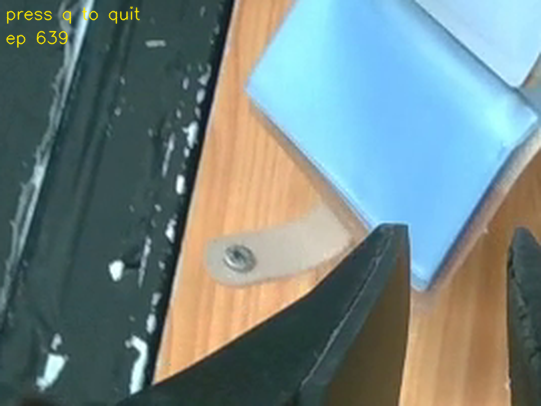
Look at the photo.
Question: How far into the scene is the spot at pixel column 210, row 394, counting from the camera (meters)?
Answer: Maybe 0.083 m.

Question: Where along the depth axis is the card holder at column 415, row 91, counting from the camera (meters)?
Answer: It's 0.247 m away.

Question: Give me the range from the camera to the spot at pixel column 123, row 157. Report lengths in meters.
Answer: About 0.397 m from the camera.

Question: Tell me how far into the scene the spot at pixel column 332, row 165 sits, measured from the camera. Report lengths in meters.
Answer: It's 0.267 m away.

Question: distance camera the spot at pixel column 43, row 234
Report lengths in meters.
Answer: About 0.394 m from the camera.

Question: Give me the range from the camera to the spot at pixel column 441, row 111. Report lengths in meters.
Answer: It's about 0.240 m away.

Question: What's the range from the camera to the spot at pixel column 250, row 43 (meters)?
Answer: Roughly 0.398 m from the viewpoint.

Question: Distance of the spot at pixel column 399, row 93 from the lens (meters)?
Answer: Approximately 0.251 m.

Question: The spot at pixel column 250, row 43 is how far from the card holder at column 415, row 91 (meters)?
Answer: I get 0.164 m.

